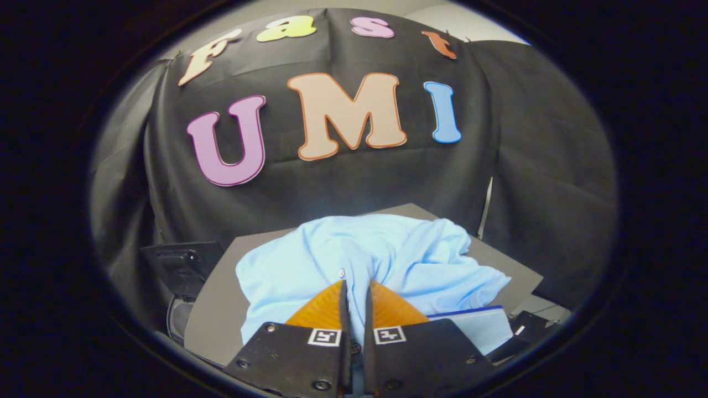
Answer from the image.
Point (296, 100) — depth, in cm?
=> Around 40.5 centimeters.
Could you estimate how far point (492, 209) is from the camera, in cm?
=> It's 84.6 centimeters away.
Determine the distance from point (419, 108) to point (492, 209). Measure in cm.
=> ~78.0 centimeters
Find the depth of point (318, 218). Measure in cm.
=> Close to 58.7 centimeters.
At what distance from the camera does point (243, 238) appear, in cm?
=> Around 30.0 centimeters.
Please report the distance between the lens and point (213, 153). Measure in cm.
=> Around 41.6 centimeters.
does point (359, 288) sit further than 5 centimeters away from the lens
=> yes
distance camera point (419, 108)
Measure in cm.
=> The camera is 50.5 centimeters from point (419, 108).
